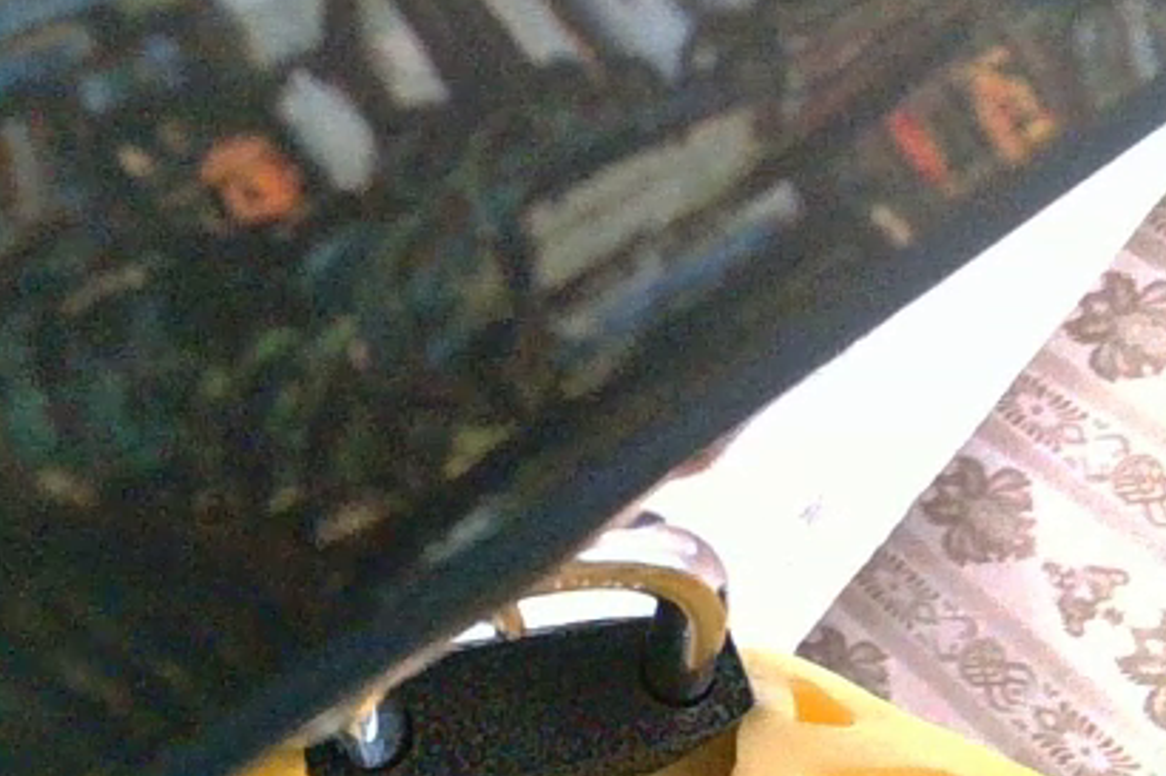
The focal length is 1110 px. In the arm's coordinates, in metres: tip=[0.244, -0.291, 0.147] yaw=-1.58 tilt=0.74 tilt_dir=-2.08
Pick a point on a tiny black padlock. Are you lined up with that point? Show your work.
Tiny black padlock: pixel (530, 743)
Where the gripper would land, going straight down: (517, 719)
Error right in the image ≈ -0.003 m
Error up in the image ≈ 0.010 m (measured parallel to the ground, though from here the point appears below the landing spot)
Image right, in the arm's axes = (cos(yaw), sin(yaw)) = (cos(-1.58), sin(-1.58)) = (-0.009, -1.000)
Image up, in the arm's axes = (-sin(yaw), cos(yaw)) = (1.000, -0.009)
Move = error right × image right + error up × image up = -0.003 × (-0.009, -1.000) + 0.010 × (1.000, -0.009) = (0.010, 0.003) m
Target = tip + move = (0.244, -0.291) + (0.010, 0.003) = (0.254, -0.288) m
Distance to move = √(0.010² + 0.003²) = 0.010 m
Lined up (within 0.02 m)? 0.010 < 0.02, so yes
